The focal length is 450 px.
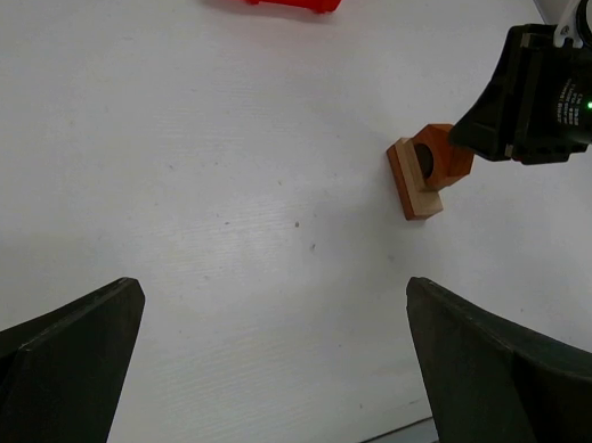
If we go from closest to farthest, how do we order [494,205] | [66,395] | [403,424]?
[66,395] → [403,424] → [494,205]

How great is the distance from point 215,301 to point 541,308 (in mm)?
387

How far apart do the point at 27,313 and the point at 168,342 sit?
0.105 metres

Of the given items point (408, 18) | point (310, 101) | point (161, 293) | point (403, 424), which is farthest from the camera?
point (408, 18)

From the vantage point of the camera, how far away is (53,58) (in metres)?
0.407

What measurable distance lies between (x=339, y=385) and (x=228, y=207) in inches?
7.49

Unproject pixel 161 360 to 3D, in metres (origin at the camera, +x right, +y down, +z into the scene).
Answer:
(-0.106, 0.110, 0.345)

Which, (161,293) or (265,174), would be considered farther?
(265,174)

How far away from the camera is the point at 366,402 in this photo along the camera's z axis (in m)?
0.397

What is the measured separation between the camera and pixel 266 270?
408 mm

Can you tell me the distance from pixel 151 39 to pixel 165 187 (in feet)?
0.548

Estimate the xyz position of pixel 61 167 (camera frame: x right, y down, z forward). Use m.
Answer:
(-0.197, -0.045, 0.372)

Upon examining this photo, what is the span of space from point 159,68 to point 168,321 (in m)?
0.252

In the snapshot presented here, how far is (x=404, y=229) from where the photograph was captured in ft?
1.602

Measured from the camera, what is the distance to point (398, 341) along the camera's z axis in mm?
433

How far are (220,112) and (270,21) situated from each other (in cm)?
15.3

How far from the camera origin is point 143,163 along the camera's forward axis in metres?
0.402

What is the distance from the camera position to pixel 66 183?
1.210 ft

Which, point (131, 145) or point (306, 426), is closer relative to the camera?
point (306, 426)

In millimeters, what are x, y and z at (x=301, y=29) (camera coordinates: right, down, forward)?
(7, -232, 545)

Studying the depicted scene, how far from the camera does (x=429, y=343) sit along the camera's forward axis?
0.418ft

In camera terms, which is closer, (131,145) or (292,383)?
(292,383)

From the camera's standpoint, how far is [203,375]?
353mm
